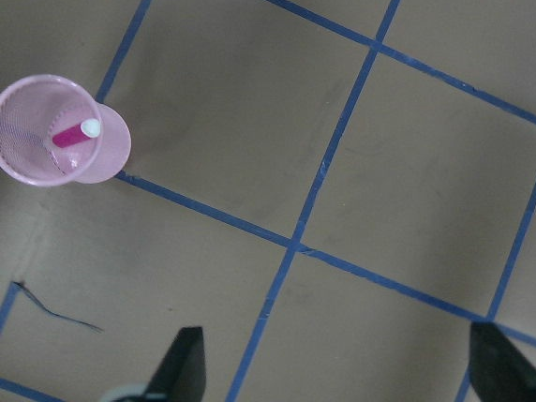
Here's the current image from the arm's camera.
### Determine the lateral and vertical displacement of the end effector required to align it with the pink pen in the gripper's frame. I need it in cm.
Left 18cm and up 7cm

